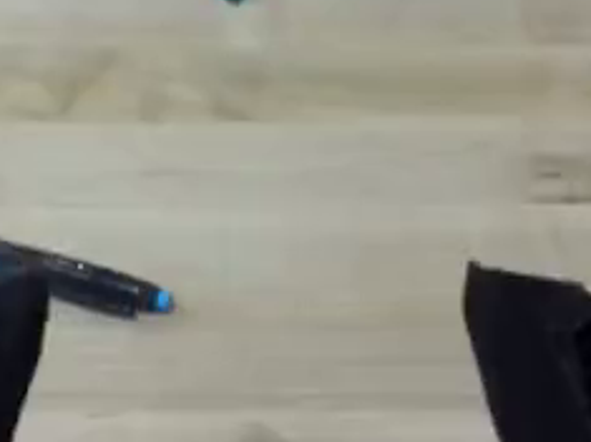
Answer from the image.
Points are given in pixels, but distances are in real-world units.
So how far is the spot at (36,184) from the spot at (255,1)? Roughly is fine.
Roughly 14 centimetres
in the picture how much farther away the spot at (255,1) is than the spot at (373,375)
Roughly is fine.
Roughly 10 centimetres
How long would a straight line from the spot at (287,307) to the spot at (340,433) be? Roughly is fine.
Roughly 5 centimetres
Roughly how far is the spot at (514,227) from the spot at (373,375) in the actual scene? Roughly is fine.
Roughly 9 centimetres
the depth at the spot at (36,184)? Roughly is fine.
Roughly 39 centimetres
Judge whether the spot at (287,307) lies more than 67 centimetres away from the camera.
No
